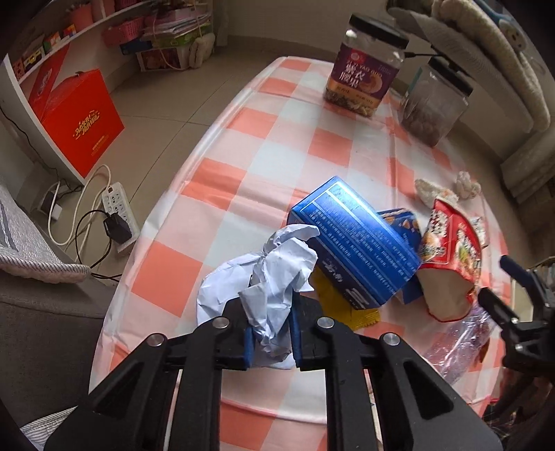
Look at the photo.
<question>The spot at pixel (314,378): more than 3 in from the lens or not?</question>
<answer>Yep.</answer>
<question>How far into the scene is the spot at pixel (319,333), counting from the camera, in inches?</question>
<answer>2.9 in.</answer>
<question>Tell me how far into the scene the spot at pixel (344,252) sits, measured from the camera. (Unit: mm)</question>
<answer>153 mm.</answer>
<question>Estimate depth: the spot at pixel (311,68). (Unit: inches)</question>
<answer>13.7 in.</answer>
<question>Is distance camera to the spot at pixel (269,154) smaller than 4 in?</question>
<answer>Nope.</answer>
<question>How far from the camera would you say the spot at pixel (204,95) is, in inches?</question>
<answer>27.1 in.</answer>
